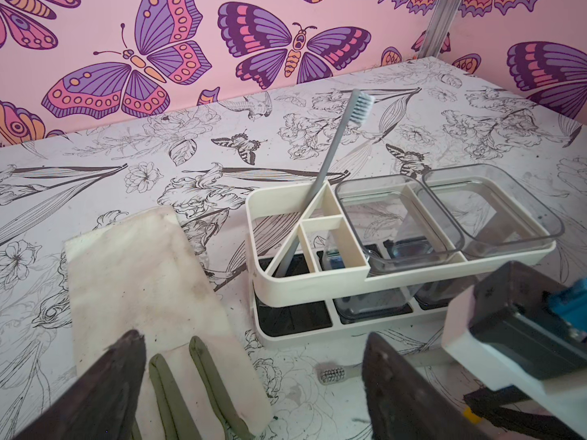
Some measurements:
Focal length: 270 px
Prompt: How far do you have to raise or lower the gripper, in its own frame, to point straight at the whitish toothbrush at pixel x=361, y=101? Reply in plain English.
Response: You'd move 5.6cm up.

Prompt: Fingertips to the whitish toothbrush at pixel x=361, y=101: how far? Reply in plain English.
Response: I estimate 16.3cm.

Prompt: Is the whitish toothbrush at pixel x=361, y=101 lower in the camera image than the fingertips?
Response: No.

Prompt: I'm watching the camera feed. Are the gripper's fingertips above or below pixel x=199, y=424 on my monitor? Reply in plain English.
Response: The gripper's fingertips appear above pixel x=199, y=424 in the photo.

